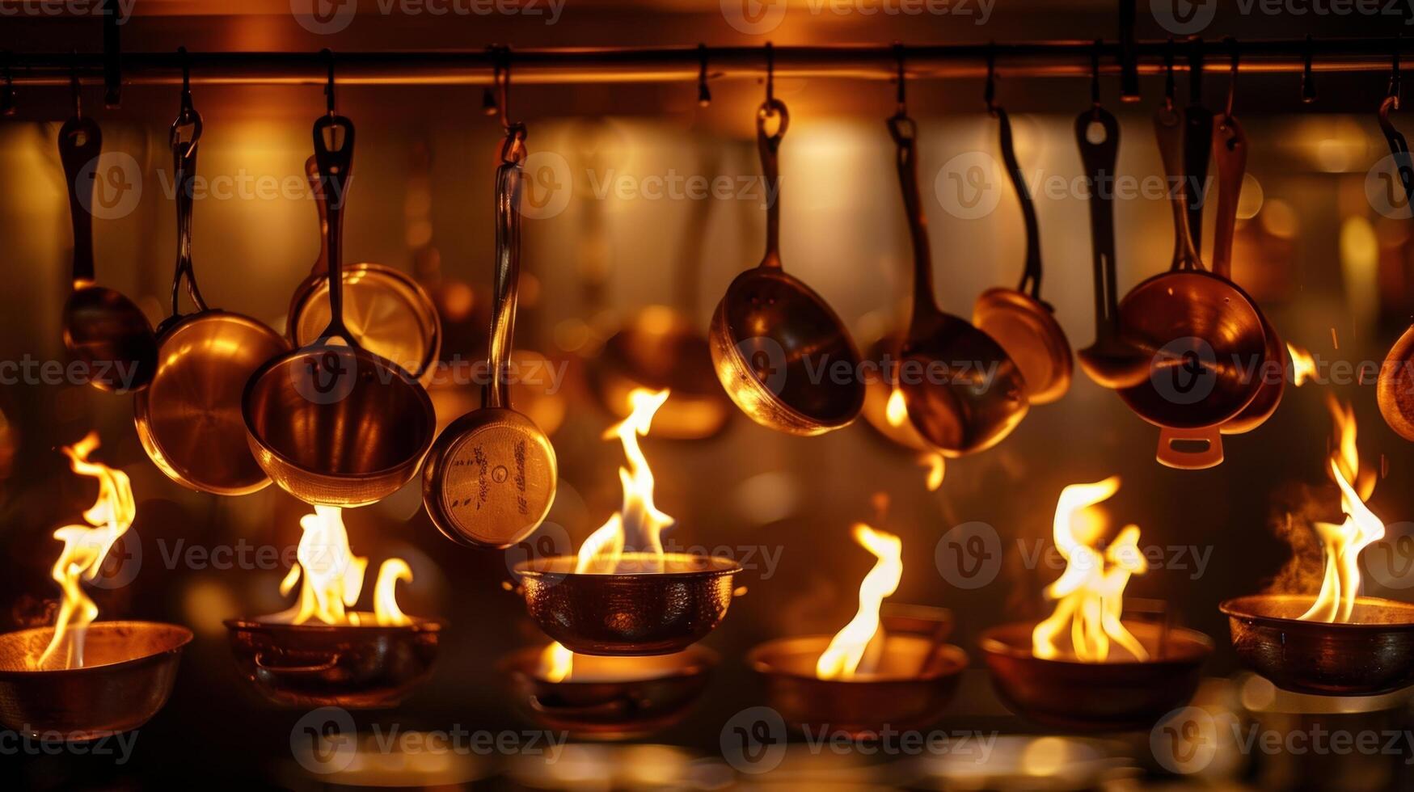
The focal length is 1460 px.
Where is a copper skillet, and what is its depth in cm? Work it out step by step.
Location: (494, 436)
Edges: (485, 546), (517, 124)
Size in the image = sqrt((517 - 485)^2 + (546 - 124)^2) = 423 px
True size ≈ 36.2 cm
Distance = focal length * true size / size in the image = 1460 * 36.2 / 423 = 124.9 cm
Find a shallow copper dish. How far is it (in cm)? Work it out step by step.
Location: (1095, 682)
Edges: (993, 679), (1200, 676)
Size in the image = sqrt((1200 - 993)^2 + (679 - 676)^2) = 207 px
True size ≈ 17.4 cm
Distance = focal length * true size / size in the image = 1460 * 17.4 / 207 = 122.7 cm
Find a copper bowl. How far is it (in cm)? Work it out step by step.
Location: (628, 601)
Edges: (526, 604), (730, 599)
Size in the image = sqrt((730 - 526)^2 + (604 - 599)^2) = 204 px
True size ≈ 16.8 cm
Distance = focal length * true size / size in the image = 1460 * 16.8 / 204 = 120.2 cm
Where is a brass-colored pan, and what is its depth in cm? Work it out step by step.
Location: (201, 367)
Edges: (187, 92), (207, 491)
Size in the image = sqrt((207 - 187)^2 + (491 - 92)^2) = 400 px
True size ≈ 37.5 cm
Distance = focal length * true size / size in the image = 1460 * 37.5 / 400 = 136.9 cm
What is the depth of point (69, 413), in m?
1.53
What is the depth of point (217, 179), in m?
1.53
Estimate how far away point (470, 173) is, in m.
1.52
